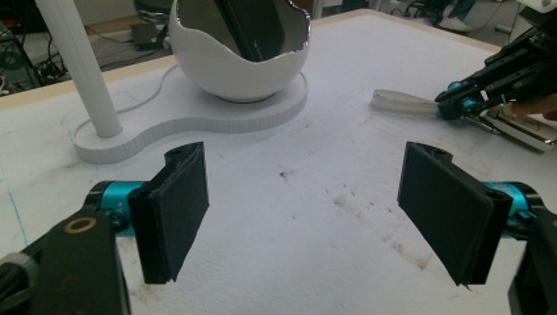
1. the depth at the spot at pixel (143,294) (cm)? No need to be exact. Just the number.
16
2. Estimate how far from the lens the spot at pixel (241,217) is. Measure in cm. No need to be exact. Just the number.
21
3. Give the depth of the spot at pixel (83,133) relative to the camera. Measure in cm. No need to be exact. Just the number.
25
